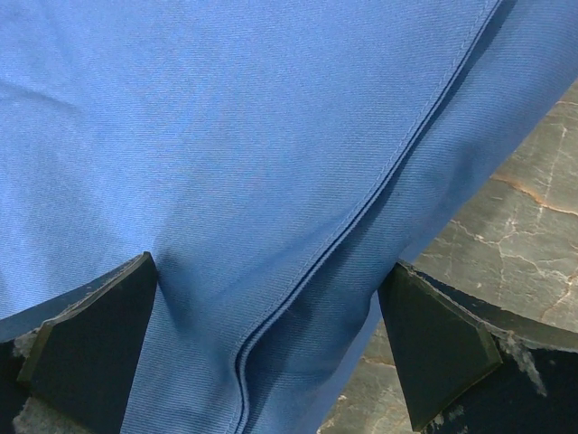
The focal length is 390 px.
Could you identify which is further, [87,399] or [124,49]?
[124,49]

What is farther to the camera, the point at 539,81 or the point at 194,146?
the point at 194,146

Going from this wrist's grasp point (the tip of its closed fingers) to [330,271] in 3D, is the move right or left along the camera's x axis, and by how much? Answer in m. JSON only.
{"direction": "right", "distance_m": 0.023}

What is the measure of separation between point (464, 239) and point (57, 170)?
0.185m

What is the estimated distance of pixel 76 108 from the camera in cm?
16.4

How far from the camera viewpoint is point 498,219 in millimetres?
183

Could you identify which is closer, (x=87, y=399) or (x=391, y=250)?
(x=87, y=399)

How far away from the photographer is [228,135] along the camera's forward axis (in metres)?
0.154

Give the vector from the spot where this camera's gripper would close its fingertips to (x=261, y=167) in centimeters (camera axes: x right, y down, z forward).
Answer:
(-0.1, -3.6, 0.0)

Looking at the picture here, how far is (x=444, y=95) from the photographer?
0.415 feet

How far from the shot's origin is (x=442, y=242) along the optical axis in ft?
0.615

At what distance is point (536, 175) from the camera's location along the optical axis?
0.182m

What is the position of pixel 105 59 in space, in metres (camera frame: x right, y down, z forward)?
(-0.080, -0.069, 0.165)

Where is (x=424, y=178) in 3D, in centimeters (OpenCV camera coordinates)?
(4.3, -1.2, 12.8)

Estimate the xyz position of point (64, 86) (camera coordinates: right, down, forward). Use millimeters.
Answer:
(-99, -57, 166)

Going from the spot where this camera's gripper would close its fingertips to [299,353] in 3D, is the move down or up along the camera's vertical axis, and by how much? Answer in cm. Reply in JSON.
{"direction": "down", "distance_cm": 2.7}

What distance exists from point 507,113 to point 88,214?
0.527 feet

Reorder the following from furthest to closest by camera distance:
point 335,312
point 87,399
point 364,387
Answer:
point 364,387
point 335,312
point 87,399

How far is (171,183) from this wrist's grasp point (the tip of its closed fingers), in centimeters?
4.9

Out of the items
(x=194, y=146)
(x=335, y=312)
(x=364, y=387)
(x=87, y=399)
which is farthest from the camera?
(x=364, y=387)

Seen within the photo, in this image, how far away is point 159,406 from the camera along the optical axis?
14.0 centimetres

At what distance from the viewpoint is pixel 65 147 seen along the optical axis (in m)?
0.163

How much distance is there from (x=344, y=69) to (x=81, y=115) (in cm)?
11.2

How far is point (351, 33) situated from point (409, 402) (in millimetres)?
129

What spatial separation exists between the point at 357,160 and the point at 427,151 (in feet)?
0.075

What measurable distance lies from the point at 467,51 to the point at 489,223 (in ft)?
0.289

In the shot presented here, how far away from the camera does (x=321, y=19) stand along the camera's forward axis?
0.154 meters
